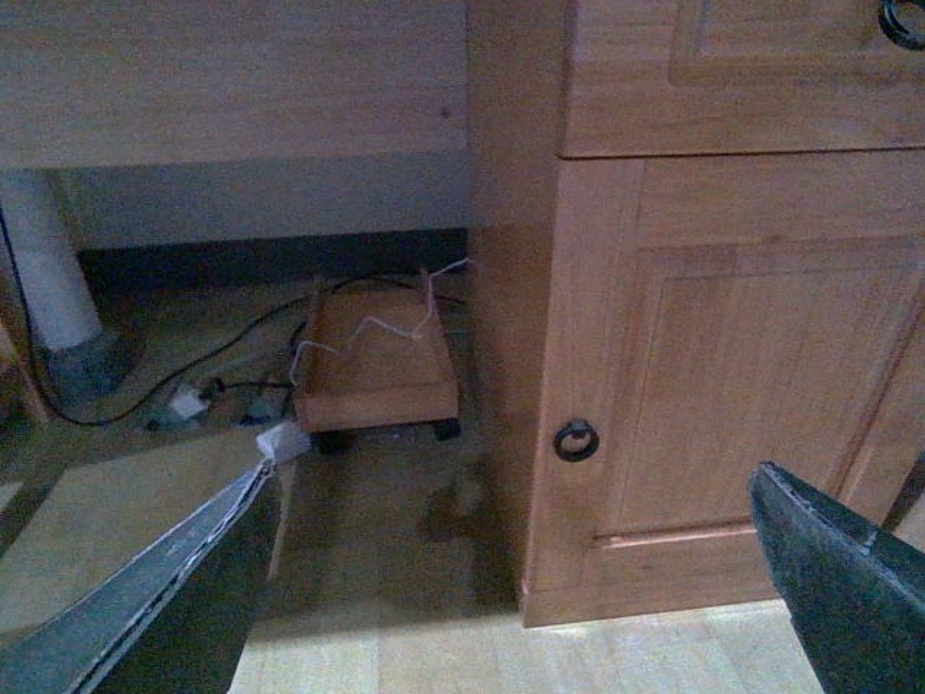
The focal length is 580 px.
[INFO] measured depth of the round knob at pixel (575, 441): 50.9 centimeters
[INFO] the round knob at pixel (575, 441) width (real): 4.0 centimeters
